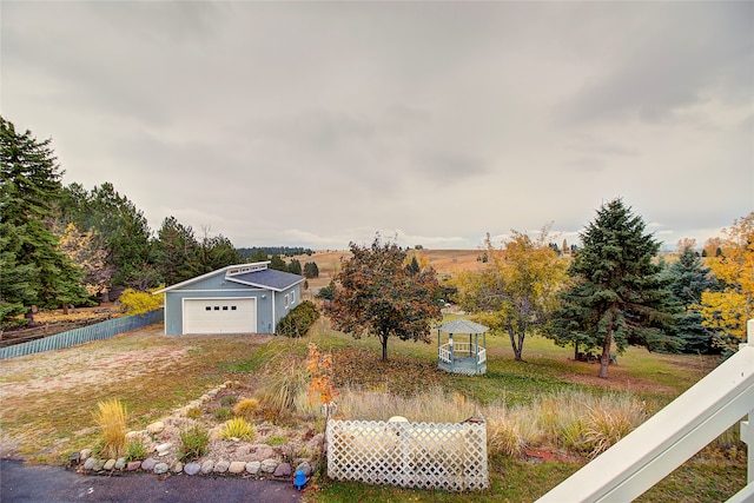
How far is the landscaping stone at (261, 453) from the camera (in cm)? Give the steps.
Endpoints: (251, 452), (274, 452)
Real size ≈ 35.4 cm
Apparent size = 274 - 251 = 23 px
Focal length ≈ 320 px
Distance from the camera = focal length × real size / apparent size = 320 × 35.4 / 23 = 492.5 cm
